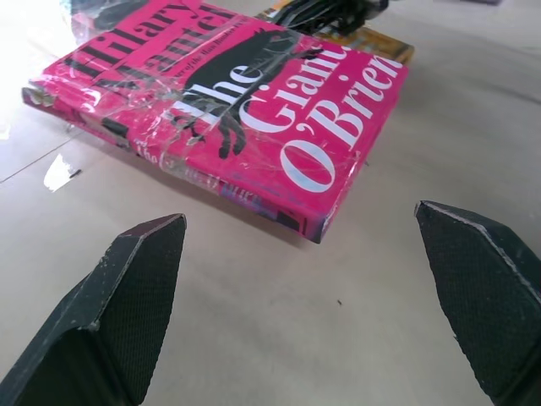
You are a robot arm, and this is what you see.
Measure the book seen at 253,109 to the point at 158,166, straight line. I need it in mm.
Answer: 64 mm.
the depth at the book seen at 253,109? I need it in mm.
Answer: 197 mm.
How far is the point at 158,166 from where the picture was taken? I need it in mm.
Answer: 192 mm.
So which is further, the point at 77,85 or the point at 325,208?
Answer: The point at 77,85.
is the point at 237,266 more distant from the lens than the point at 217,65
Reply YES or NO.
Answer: NO.
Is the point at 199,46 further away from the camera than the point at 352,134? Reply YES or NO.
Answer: YES.
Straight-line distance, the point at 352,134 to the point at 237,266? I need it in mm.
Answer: 100 mm.
